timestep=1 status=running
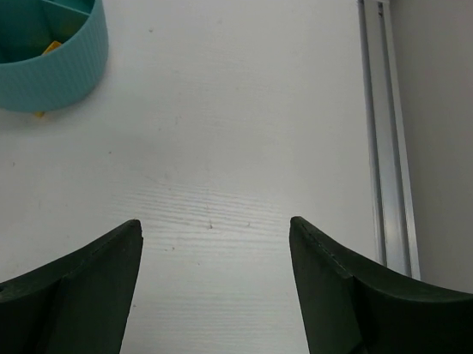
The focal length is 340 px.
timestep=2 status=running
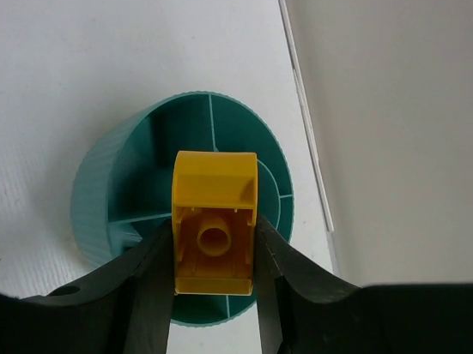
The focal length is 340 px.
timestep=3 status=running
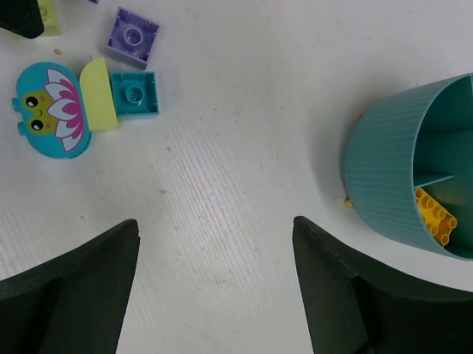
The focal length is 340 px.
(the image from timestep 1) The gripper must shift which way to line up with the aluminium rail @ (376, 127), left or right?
right
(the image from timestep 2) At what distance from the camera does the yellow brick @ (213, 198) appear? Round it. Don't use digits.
thirteen centimetres
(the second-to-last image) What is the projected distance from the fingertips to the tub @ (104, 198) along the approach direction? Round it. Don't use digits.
two centimetres
